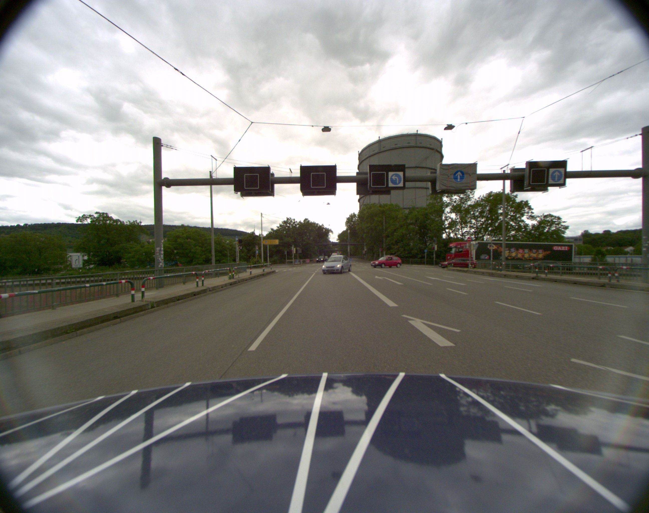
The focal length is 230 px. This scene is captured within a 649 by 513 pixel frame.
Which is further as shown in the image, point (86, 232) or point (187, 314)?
point (86, 232)

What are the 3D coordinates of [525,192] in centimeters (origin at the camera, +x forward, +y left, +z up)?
(1126, -989, 328)

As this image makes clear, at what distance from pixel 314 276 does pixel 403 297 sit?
9.81 meters

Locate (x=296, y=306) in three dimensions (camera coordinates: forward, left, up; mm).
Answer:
(7587, 981, -1595)

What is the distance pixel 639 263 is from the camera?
11.5m

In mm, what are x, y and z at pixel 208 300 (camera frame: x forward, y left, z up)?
(9581, 4939, -1722)

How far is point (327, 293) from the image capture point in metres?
10.8

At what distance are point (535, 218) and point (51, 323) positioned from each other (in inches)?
2137

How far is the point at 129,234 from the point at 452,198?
2644 inches

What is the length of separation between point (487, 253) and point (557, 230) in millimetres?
14822

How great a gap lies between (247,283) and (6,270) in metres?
63.8

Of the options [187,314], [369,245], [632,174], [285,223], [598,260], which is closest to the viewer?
[187,314]

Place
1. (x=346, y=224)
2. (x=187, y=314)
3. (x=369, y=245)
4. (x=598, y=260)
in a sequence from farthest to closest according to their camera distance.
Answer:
(x=346, y=224)
(x=369, y=245)
(x=598, y=260)
(x=187, y=314)

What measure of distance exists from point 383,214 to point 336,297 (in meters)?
54.5

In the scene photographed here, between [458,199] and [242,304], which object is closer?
[242,304]

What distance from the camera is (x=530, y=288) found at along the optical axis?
11.9 metres

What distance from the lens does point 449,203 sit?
4196 centimetres

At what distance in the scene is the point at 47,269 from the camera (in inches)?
1724

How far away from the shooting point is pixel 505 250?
88.7 feet

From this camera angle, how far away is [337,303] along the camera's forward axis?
27.7ft

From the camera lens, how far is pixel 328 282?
15.3 metres

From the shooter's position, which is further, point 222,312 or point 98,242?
point 98,242

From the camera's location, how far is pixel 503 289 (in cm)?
1147
